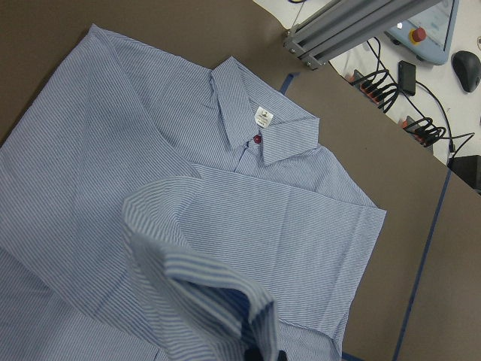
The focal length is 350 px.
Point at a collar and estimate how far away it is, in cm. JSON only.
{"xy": [291, 134], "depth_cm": 51.6}
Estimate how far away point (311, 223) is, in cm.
52.8
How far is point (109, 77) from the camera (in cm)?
40.9
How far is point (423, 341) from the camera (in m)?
0.635
